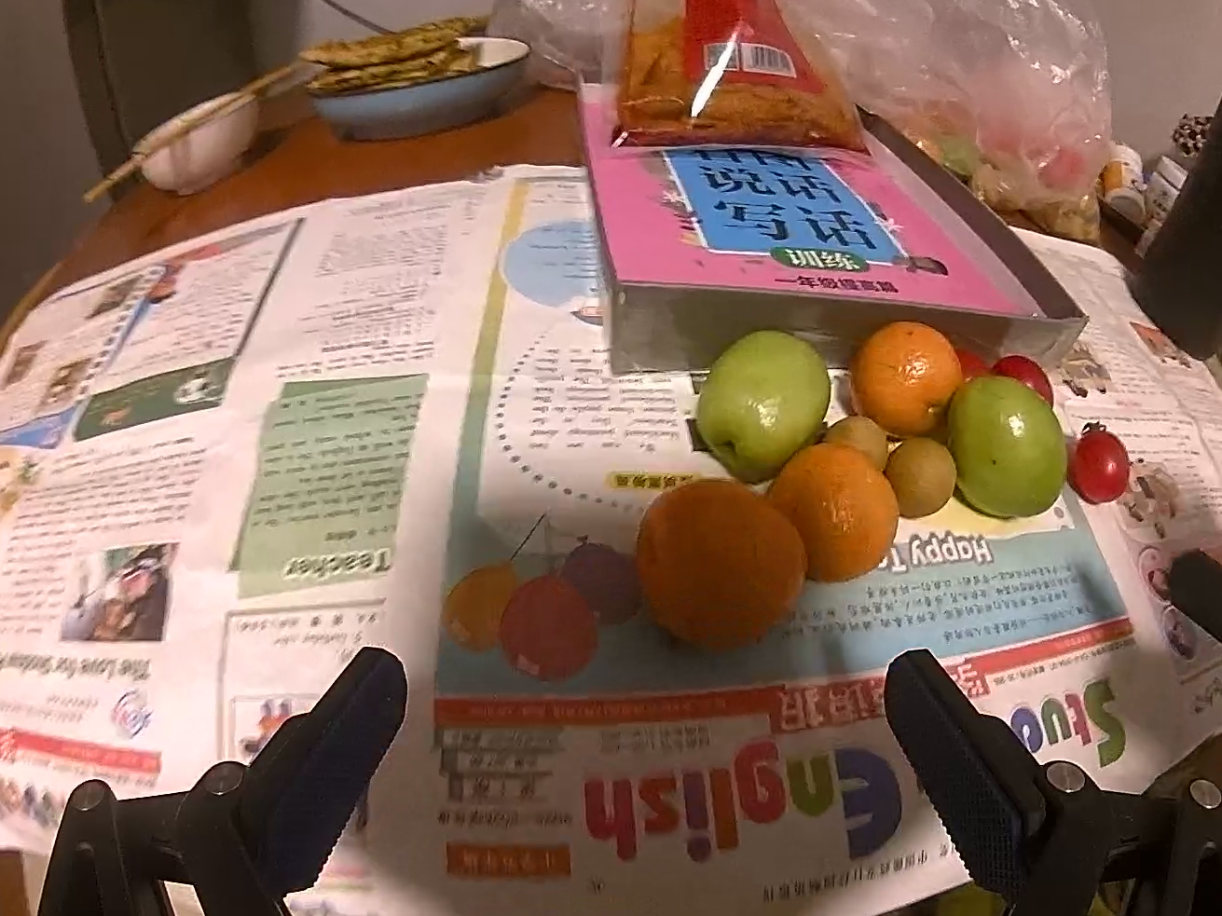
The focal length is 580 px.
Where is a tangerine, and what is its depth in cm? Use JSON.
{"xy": [721, 564], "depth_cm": 12.7}
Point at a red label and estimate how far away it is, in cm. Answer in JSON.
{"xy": [733, 20], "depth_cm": 27.2}
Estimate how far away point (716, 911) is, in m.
0.109
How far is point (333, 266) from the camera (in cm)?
23.5
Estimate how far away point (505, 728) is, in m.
0.130
